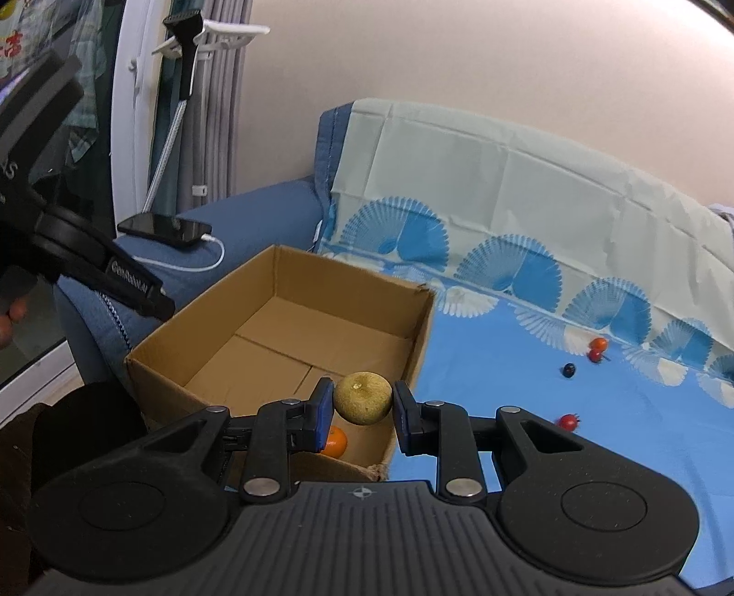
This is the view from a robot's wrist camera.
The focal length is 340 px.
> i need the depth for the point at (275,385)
0.447 metres
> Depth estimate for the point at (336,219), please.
0.852 metres
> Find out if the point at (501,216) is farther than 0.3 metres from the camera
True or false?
True
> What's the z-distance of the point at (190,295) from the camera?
0.447 metres
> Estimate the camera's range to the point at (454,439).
0.077 metres
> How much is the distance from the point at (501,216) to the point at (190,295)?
0.676 metres
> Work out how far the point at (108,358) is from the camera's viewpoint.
0.319 metres
